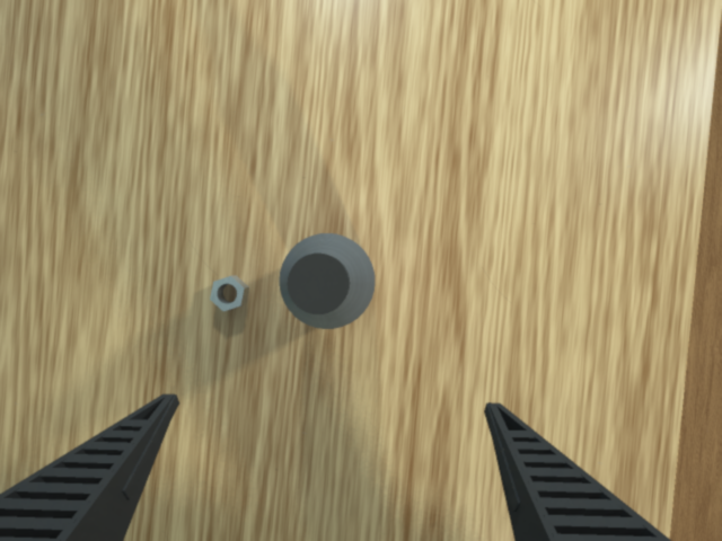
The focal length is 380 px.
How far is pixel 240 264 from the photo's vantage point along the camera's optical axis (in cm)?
31.8

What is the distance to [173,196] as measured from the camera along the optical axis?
0.319m

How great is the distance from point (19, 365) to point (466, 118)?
0.434 m

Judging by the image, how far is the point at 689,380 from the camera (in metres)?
1.157

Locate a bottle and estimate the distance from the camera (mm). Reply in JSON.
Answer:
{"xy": [327, 281], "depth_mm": 182}

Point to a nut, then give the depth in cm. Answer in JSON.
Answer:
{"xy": [221, 299], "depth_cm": 31.0}

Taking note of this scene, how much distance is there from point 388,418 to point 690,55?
39.3 centimetres

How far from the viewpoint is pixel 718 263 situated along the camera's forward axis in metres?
1.154

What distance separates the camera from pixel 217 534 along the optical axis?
0.319 meters

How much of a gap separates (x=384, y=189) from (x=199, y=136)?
163 mm

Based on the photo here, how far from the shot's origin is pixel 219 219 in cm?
31.8

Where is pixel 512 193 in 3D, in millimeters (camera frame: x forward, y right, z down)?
(314, 127, -65)

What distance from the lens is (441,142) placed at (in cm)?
31.5

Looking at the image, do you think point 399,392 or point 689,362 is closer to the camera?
point 399,392

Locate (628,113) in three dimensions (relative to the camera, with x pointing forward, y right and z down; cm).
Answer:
(31.2, 22.3, -13.1)

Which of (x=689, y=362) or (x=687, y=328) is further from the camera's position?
(x=689, y=362)

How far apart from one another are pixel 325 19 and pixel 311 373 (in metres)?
0.299

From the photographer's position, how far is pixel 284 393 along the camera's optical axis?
12.50 inches
